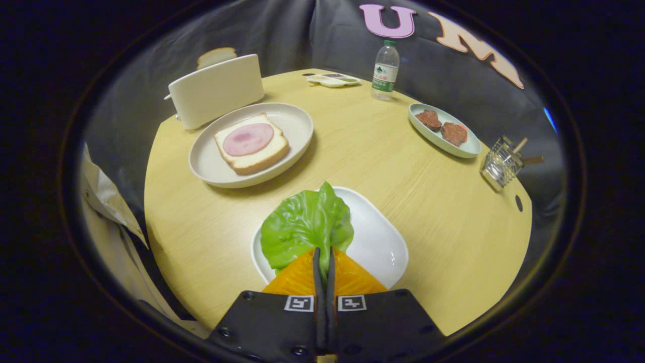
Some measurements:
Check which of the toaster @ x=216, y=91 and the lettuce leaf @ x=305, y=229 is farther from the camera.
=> the toaster
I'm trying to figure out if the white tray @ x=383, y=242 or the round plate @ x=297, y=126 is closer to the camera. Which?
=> the white tray
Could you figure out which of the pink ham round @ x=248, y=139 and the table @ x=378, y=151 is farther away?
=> the table
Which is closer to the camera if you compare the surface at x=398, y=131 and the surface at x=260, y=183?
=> the surface at x=260, y=183
